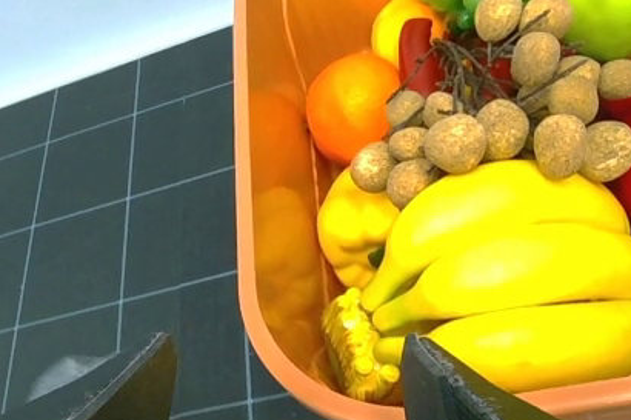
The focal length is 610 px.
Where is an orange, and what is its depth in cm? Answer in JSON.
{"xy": [350, 91], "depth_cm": 38.9}
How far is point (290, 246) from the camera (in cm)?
32.3
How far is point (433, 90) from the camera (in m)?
0.354
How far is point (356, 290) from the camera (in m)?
0.310
